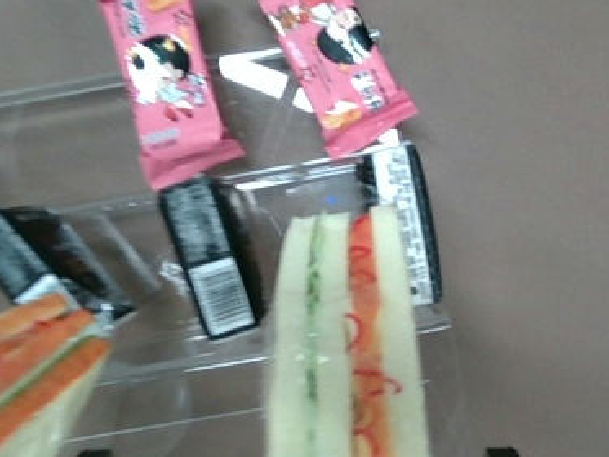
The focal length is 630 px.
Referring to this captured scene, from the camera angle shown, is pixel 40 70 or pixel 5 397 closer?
pixel 5 397

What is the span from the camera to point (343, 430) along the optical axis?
202 mm

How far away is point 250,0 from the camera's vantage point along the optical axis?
426 millimetres

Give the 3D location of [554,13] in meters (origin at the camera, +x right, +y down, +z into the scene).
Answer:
(0.169, -0.145, 0.415)

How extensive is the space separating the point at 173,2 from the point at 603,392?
37.6 centimetres

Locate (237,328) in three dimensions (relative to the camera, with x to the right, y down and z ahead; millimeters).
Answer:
(-30, 46, 290)

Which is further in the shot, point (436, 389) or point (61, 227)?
point (436, 389)

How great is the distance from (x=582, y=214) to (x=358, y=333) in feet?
0.855

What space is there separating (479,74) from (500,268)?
13.3cm

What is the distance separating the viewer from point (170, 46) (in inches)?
14.31

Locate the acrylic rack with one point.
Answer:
(167,345)

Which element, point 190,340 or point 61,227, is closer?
point 61,227

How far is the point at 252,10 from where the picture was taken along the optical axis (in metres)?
0.426

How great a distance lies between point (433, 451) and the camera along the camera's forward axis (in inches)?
16.91

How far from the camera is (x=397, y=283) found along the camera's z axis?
0.789ft

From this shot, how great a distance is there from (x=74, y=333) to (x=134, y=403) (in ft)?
0.595

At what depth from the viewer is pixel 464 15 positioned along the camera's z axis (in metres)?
0.418

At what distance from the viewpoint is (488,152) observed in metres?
0.420
